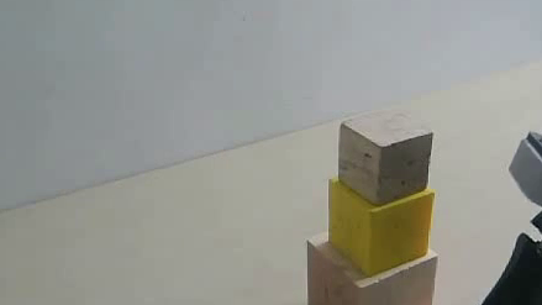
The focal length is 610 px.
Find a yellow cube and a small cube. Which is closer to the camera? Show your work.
Yellow cube: pixel (385, 236), depth: about 46.2 cm
Small cube: pixel (383, 147), depth: about 41.9 cm
Comparison: 41.9 < 46.2
Closer to the camera: small cube
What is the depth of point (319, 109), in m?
0.877
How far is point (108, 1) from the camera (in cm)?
64.2
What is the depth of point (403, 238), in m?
0.474
